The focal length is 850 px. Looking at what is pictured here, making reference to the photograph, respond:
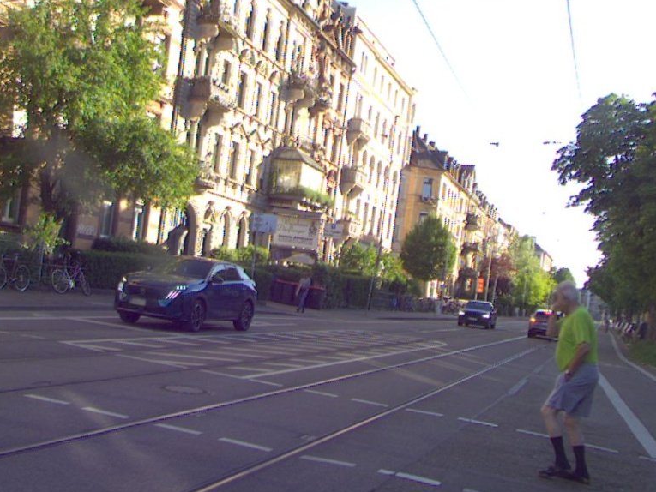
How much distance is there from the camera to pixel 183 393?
1013cm

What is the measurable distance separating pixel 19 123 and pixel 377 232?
50.3m

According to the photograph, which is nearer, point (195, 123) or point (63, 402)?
point (63, 402)

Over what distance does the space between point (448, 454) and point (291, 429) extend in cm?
162

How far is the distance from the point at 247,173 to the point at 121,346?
34292mm

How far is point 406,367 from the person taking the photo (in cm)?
1888

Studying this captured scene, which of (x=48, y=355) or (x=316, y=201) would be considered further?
(x=316, y=201)

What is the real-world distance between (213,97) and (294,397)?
3076cm

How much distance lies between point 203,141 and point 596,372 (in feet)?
118

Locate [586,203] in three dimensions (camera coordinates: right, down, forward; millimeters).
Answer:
(14053, -2193, 47883)

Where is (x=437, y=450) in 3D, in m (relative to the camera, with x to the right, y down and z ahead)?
(1.10, 2.01, 8.65)

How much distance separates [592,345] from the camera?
7.78m

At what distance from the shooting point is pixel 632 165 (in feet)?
142

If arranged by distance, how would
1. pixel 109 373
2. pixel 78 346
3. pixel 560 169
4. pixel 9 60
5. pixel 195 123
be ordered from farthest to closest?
pixel 560 169
pixel 195 123
pixel 9 60
pixel 78 346
pixel 109 373

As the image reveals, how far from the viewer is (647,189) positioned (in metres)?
39.8

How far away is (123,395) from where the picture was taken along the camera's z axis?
30.6 ft

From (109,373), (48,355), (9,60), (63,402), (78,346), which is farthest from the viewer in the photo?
(9,60)

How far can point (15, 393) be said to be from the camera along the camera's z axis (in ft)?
28.1

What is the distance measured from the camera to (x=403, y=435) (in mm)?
9321

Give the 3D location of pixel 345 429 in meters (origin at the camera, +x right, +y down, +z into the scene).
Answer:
(0.17, 1.94, 9.28)

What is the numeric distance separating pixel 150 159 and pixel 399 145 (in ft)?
189

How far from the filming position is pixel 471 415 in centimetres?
1189
